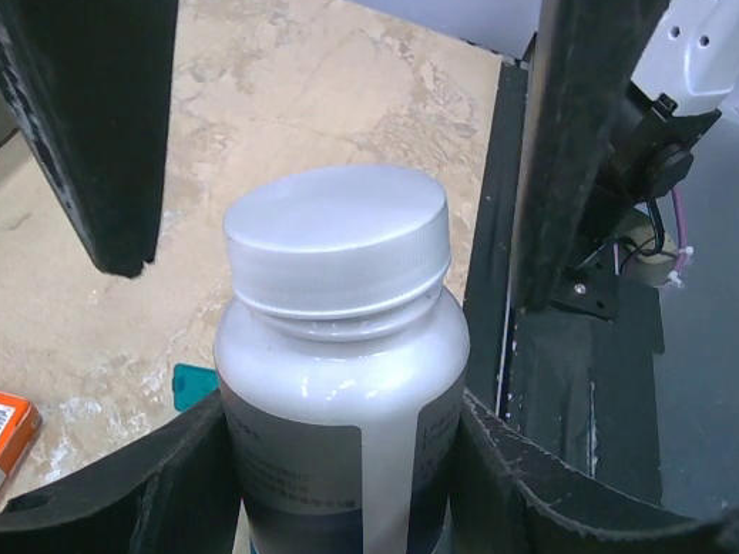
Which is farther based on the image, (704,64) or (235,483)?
(704,64)

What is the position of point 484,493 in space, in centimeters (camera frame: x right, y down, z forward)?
(1.9, 3.6, 9.0)

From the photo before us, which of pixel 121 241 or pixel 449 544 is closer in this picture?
pixel 121 241

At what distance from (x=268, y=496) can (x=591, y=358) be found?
1.158 feet

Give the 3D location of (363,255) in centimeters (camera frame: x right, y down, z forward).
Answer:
(-0.1, -0.3, 8.3)

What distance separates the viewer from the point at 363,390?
9.1 cm

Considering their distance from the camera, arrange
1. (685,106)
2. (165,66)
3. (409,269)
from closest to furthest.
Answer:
(409,269)
(165,66)
(685,106)

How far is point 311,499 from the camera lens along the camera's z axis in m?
0.10

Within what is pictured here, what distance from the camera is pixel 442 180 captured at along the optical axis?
0.49m

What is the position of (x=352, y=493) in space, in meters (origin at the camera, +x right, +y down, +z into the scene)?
(-0.003, 0.040, 0.101)

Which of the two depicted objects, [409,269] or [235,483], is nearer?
[409,269]

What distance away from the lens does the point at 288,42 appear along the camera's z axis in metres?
0.56

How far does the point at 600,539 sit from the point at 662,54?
37.6 cm

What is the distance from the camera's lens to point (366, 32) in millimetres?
603

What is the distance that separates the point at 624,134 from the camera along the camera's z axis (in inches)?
14.90

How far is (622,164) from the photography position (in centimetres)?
38.6

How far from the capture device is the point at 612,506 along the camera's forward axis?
0.229 ft

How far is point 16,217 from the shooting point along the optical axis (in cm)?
37.8

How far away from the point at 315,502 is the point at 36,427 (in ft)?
0.88

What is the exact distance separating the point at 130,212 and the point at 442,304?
61 millimetres

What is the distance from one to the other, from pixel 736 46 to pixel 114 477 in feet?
1.26

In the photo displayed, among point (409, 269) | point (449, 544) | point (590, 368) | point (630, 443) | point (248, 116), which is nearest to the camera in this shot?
point (409, 269)

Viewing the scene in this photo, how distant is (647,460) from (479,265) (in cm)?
18.6
